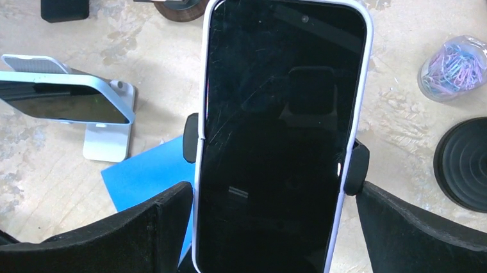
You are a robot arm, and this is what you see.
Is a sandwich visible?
Nope.
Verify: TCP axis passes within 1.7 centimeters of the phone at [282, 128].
Nope.
